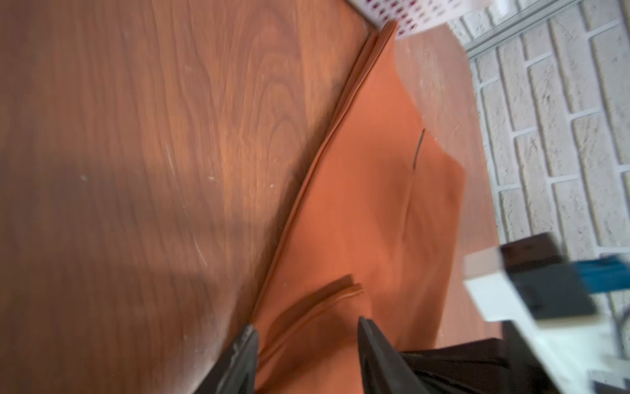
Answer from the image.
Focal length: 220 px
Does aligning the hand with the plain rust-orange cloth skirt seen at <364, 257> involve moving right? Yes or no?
yes
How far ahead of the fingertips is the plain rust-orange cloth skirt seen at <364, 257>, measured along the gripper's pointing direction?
2.8 inches.
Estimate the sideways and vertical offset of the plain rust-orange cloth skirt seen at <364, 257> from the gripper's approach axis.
Right: 1.6 inches / down: 1.0 inches.
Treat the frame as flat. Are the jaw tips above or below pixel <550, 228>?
Below.
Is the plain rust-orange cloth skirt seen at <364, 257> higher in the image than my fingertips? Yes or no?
Yes.
